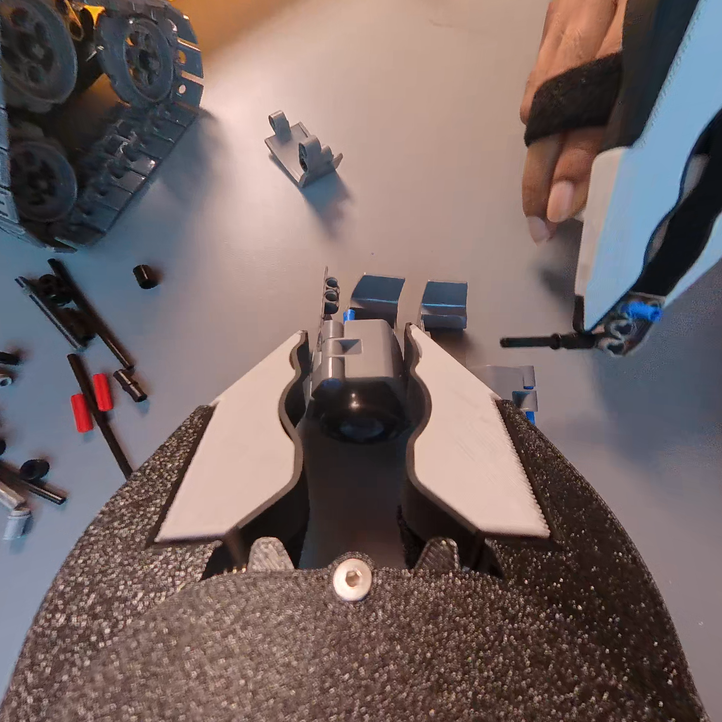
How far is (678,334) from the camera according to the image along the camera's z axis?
0.598ft

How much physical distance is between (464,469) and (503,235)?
15.9cm

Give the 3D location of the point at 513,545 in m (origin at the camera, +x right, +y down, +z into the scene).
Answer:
(0.028, 0.034, 0.060)

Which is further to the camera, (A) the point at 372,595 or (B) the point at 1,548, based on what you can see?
(B) the point at 1,548

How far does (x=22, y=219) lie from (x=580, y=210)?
23.0 cm

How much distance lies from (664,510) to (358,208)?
21.2 cm

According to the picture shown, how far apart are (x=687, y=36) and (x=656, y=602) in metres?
0.147

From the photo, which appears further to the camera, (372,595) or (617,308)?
(617,308)

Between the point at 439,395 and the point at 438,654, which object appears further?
the point at 439,395

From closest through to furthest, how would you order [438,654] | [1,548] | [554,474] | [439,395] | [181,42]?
1. [438,654]
2. [554,474]
3. [439,395]
4. [1,548]
5. [181,42]

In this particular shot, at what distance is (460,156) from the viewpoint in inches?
7.91

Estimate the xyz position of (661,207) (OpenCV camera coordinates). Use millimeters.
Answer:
(103, -53, 115)

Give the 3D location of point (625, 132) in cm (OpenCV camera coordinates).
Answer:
(8.4, -7.3, 10.7)

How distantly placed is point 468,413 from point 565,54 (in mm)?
146

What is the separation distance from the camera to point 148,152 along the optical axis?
0.174m

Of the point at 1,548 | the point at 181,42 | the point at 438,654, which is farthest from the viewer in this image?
the point at 181,42

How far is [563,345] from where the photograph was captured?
0.459 ft

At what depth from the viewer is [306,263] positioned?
0.170m

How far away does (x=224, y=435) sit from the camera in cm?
8.3

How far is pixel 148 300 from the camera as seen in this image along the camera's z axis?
15.6 centimetres

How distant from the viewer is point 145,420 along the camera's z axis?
0.463ft

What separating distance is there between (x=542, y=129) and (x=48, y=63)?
7.56 inches

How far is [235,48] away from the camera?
204mm
